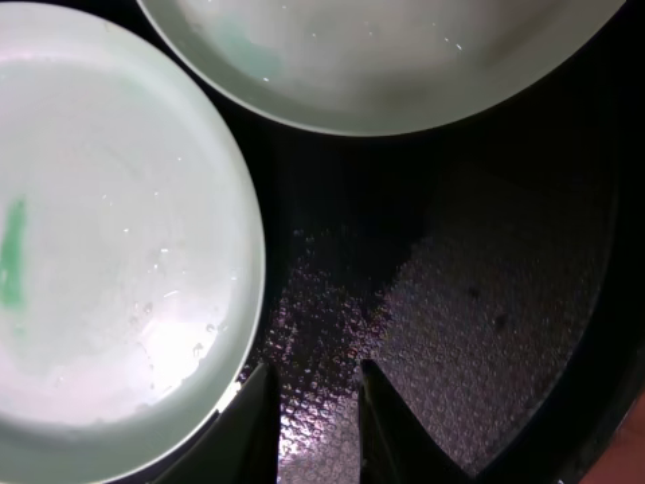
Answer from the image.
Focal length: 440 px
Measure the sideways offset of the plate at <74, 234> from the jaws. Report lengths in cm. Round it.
left: 10 cm
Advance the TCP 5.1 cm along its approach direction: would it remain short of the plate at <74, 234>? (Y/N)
Y
